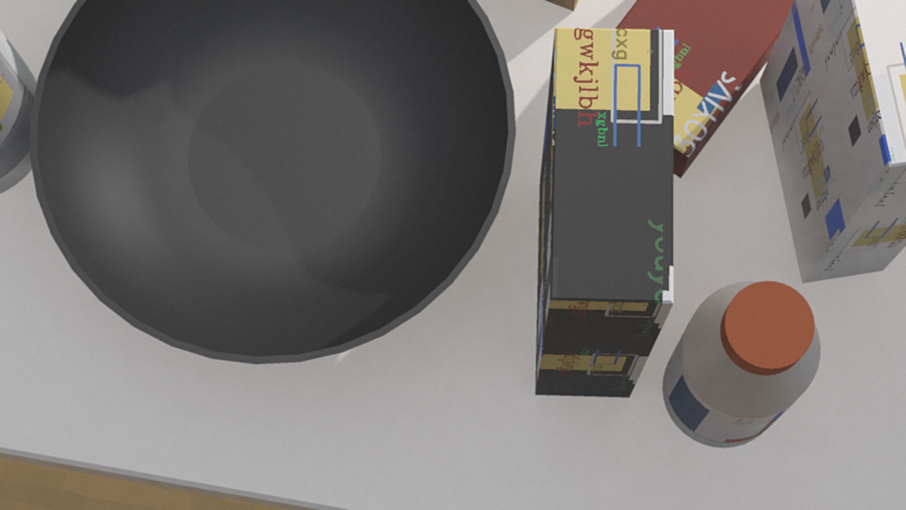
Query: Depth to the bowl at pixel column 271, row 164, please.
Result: Estimated at 734 millimeters.
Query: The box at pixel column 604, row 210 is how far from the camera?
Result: 549 millimeters, roughly.
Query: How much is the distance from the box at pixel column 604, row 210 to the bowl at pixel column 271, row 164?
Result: Just about 224 millimeters.
